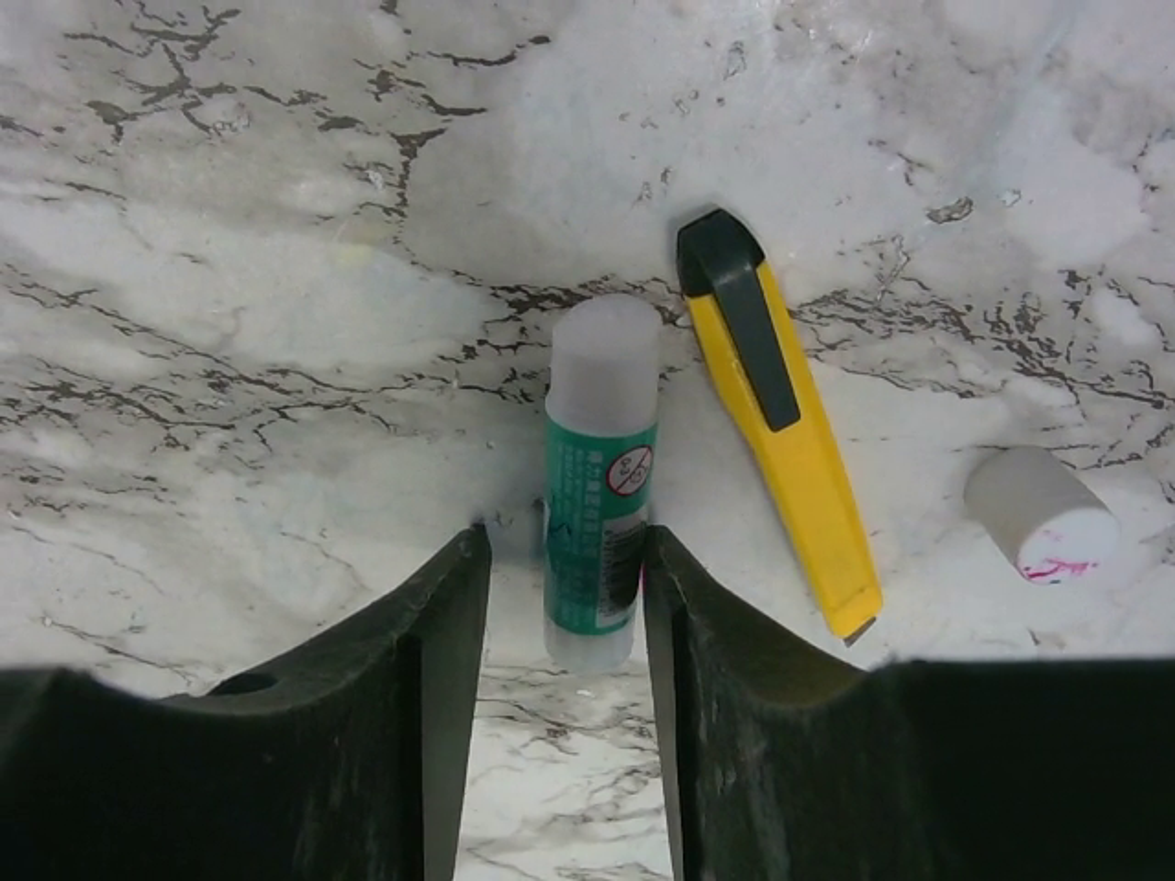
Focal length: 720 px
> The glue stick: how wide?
0.018 m or so.
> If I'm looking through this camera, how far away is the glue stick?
Roughly 0.115 m from the viewpoint.
